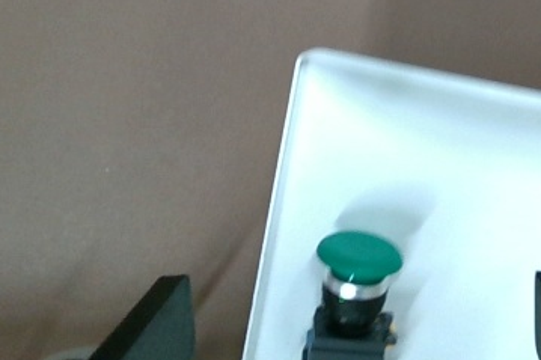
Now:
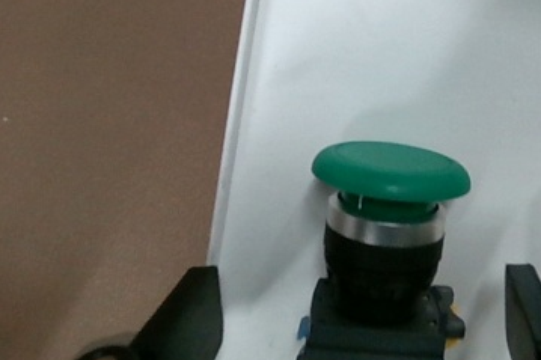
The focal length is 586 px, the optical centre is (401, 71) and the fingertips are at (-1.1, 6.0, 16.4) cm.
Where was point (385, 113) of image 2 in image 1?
[357, 213]
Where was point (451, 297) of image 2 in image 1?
[391, 320]
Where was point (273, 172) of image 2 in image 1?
[292, 245]
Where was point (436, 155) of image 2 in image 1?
[385, 244]
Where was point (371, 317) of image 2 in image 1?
[346, 333]
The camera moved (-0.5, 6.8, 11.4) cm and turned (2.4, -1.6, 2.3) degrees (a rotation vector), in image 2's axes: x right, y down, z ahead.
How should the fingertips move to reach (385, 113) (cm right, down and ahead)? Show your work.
In image 1: (357, 213)
Lens distortion: small
Without the rotation = (357, 213) rotated by (-2.4, 1.6, -2.3) degrees = (379, 240)
Disparity in y = 240 - 113 = 127 px
Pixels from centre = 240 - 71 = 169 px
Depth = (focal length * move down - pixels from centre * move ahead) / disparity = (586 * 6.8 - 169 * 11.4) / 127 = (3984.8 - 1926.6) / 127 = 2058.2 / 127 = 16.2 cm
Right of the camera = (x - centre x) * depth / focal length = (385 - 401) * 16.2 / 586 = -0.4 cm
Down from the camera = (y - centre y) * depth / focal length = (113 - 71) * 16.2 / 586 = 1.2 cm
Offset = (right, down, depth) - fingertips = (-0.4, 1.2, 16.2) - (-1.1, 6.0, 16.4) = (0.7, -4.8, -0.2) cm
Is that point where the fingertips would close? no
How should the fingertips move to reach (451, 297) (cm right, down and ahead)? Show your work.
In image 1: (391, 320)
Lens distortion: small
Without the rotation = (391, 320) rotated by (-2.4, 1.6, -2.3) degrees = (418, 349)
Disparity in y = 349 - 297 = 52 px
Pixels from centre = 349 - 71 = 278 px
Depth = (focal length * move down - pixels from centre * move ahead) / disparity = (586 * 6.8 - 278 * 11.4) / 52 = (3984.8 - 3169.2) / 52 = 815.6 / 52 = 15.7 cm
Right of the camera = (x - centre x) * depth / focal length = (451 - 401) * 15.7 / 586 = 1.3 cm
Down from the camera = (y - centre y) * depth / focal length = (297 - 71) * 15.7 / 586 = 6.1 cm
Offset = (right, down, depth) - fingertips = (1.3, 6.1, 15.7) - (-1.1, 6.0, 16.4) = (2.4, 0.1, -0.7) cm
Is that point where the fingertips would close? maybe
